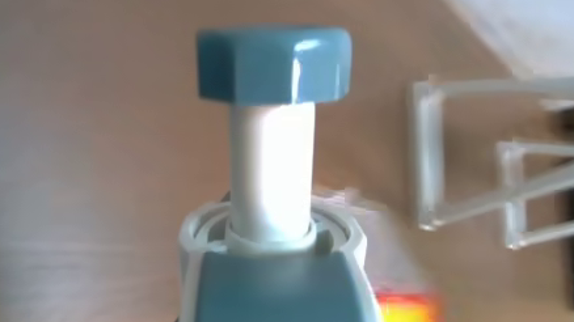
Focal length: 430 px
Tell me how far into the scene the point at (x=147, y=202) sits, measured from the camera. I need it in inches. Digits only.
9.5
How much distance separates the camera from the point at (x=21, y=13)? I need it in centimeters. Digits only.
20.4
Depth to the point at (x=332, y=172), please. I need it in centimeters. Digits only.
37.9
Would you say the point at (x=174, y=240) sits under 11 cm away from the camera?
no
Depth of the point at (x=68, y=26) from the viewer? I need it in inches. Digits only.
8.7
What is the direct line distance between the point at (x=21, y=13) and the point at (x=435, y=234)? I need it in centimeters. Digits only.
46.5
